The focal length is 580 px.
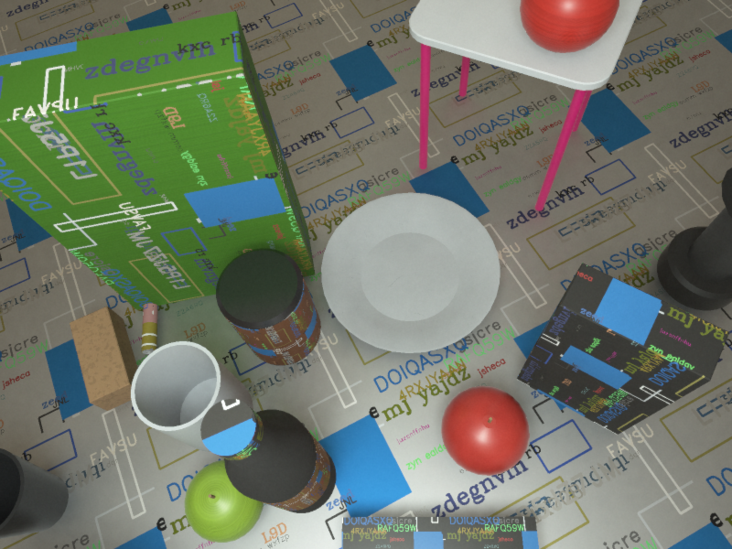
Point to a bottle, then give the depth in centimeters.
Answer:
[269, 456], 34.6 centimeters

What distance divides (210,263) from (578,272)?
1.078 feet

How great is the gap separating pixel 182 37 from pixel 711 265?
47.0cm

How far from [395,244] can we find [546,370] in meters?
0.21

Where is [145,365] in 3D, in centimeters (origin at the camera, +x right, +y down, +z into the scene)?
(-17.8, 7.3, 46.8)

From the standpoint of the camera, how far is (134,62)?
1.189 feet

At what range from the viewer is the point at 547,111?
674mm

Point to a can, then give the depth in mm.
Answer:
(269, 306), 472 mm

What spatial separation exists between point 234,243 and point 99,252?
113 mm

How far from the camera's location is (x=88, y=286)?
619mm

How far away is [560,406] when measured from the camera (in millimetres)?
528

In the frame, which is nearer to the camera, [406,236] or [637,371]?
[637,371]

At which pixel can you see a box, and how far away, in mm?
(150, 156), 400 mm

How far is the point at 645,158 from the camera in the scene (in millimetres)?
635

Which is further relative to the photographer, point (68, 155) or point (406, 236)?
point (406, 236)

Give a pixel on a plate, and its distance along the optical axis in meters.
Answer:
(410, 273), 0.593 meters

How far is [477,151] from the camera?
2.154ft

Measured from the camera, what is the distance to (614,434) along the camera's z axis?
1.686 feet

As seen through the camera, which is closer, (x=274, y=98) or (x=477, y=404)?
(x=477, y=404)

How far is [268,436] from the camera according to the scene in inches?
13.27

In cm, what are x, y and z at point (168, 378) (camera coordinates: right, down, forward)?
(-17.3, 9.1, 51.0)
